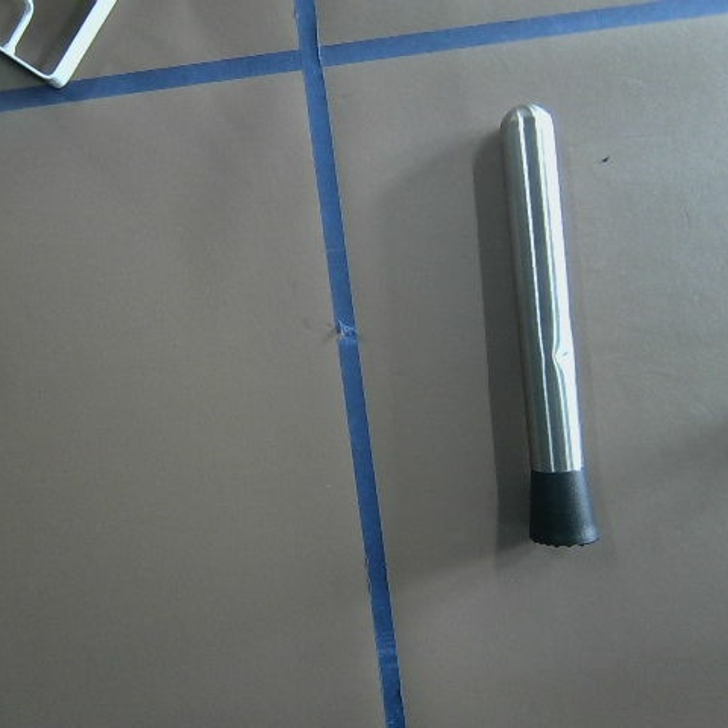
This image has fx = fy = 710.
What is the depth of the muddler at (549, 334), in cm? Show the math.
Physical span: about 20.8 cm
Endpoints: (533, 103), (565, 547)
Span in the image = sqrt((565 - 533)^2 + (547 - 103)^2) = 445 px
Distance from the camera = focal length * physical span / span in the image = 710 * 20.8 / 445 = 33.2 cm
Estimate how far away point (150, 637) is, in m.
0.362
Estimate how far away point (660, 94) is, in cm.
34.3
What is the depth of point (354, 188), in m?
0.346
